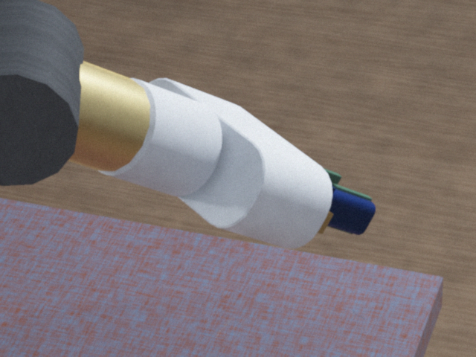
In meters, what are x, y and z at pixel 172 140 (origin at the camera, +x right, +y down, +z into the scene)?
(-0.034, -0.019, 0.941)

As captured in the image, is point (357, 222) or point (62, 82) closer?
point (62, 82)

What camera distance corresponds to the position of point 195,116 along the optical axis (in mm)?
958

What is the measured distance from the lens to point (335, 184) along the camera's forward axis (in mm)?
1048

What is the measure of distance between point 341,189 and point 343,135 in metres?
1.362

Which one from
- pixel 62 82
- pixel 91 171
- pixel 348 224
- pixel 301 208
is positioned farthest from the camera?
pixel 91 171

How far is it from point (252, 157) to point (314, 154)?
4.672 ft

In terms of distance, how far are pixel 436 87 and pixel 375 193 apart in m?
0.256

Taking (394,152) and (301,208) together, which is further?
(394,152)

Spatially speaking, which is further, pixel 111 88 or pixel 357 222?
pixel 357 222

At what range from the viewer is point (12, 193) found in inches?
91.69

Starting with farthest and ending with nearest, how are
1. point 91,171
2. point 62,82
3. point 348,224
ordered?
point 91,171 → point 348,224 → point 62,82

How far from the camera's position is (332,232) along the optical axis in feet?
7.354

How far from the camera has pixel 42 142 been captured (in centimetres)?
87.3

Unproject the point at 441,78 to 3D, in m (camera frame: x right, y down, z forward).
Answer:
(0.281, -0.138, 2.509)

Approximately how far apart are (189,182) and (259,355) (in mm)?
218

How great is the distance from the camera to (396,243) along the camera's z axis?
2220 mm

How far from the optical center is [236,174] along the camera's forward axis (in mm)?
959

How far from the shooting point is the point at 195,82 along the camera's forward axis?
99.23 inches

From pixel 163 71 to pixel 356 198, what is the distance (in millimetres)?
1511

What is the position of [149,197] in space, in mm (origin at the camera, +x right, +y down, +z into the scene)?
(-112, 24, 2312)

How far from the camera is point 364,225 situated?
106.4 centimetres

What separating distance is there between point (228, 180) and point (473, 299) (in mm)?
1210
